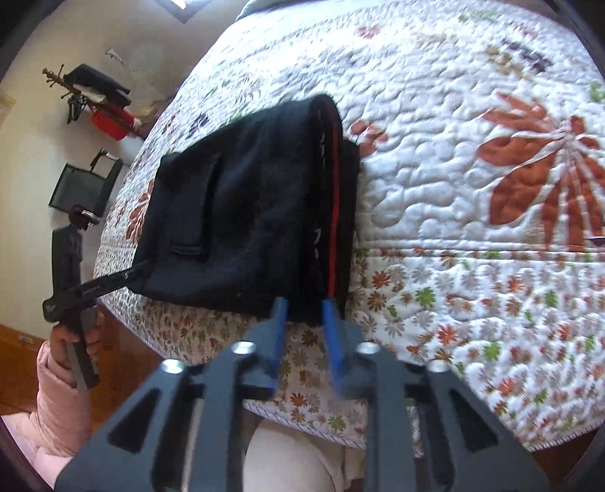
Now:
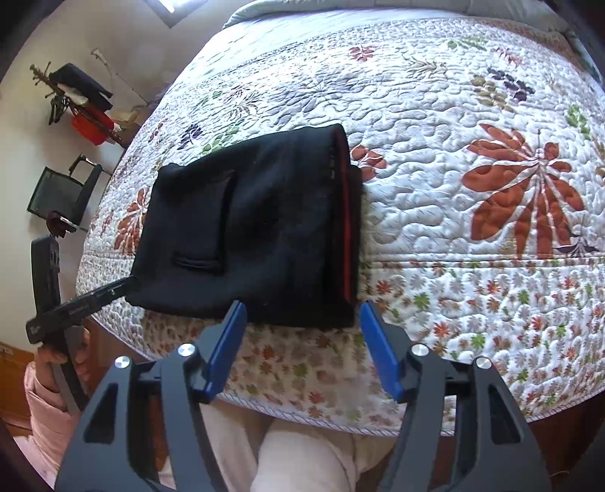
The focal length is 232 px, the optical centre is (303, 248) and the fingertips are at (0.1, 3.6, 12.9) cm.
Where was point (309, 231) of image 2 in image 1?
[283, 214]
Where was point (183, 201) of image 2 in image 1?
[181, 188]
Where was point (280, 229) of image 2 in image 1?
[258, 213]
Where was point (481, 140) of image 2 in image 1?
[497, 109]
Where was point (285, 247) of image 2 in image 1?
[262, 233]
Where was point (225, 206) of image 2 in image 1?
[210, 191]
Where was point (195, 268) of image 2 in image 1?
[183, 255]
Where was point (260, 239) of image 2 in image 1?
[240, 224]
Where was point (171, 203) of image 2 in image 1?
[169, 190]
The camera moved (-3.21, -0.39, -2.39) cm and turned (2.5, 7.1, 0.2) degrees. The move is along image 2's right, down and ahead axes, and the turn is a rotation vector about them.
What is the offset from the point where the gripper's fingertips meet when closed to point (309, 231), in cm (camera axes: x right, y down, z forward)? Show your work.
In image 1: (283, 214)
Lens distortion: small
With the camera's turn undone = (283, 214) rotated by (-2.5, -7.1, -0.2) degrees = (254, 224)
Disparity in x = 254 - 309 = -55 px
Pixels from centre = 254 - 303 = -49 px
Depth = (focal length * move right - pixels from centre * move ahead) / disparity = (232 * (-3.21) - (-49) * (-2.39)) / (-55) = (-744.72 - 117.11) / (-55) = -861.83 / (-55) = 15.7 cm
Right of the camera = (x - centre x) * depth / focal length = (309 - 303) * 15.7 / 232 = 0.4 cm
Down from the camera = (y - centre y) * depth / focal length = (231 - 248) * 15.7 / 232 = -1.2 cm
From the fingertips = (right, down, depth) - fingertips = (0.4, -1.2, 15.7) - (0.1, 3.6, 12.9) = (0.3, -4.8, 2.8) cm
Between the fingers? no
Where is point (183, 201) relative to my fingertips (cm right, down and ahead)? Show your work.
In image 1: (181, 188)
Lens distortion: too large to triangulate
Estimated depth ~ 24.2 cm
Right of the camera ~ -14.1 cm
Down from the camera ~ -5.6 cm
From the fingertips = (right, down, depth) - fingertips = (-14.1, -5.6, 24.2) - (0.1, 3.6, 12.9) = (-14.2, -9.2, 11.3) cm
Between the fingers? no
